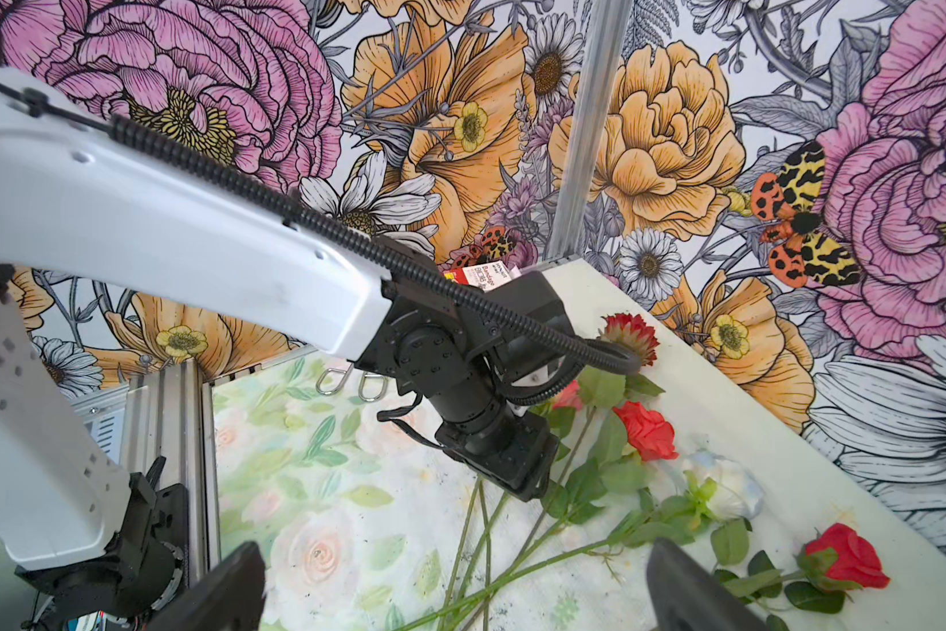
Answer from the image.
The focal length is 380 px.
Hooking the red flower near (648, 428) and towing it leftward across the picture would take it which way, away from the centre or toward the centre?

toward the centre

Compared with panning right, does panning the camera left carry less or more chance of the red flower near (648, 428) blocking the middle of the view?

less

